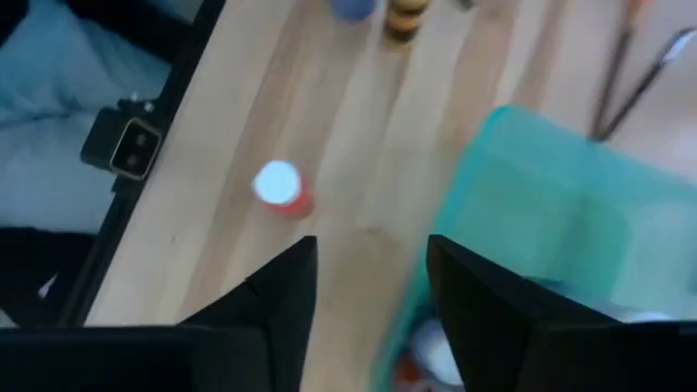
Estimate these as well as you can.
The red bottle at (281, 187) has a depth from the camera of 0.216 metres.
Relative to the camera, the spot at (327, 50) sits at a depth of 0.336 metres.
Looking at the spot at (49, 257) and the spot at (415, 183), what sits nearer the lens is the spot at (415, 183).
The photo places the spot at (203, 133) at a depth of 0.321 metres.
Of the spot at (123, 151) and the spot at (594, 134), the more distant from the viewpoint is the spot at (594, 134).
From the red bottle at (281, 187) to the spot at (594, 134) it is 0.298 metres.
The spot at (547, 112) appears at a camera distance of 0.332 metres.
